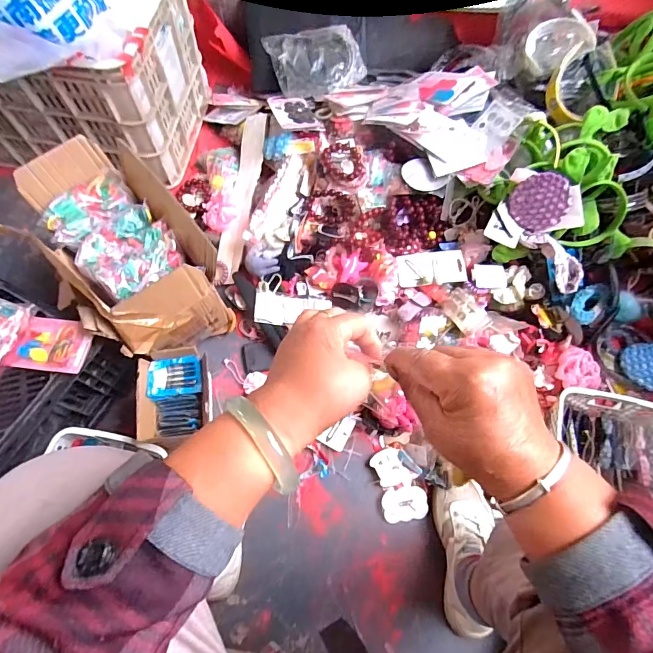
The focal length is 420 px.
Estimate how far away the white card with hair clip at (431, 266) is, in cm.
80.6
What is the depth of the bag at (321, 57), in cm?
95.4
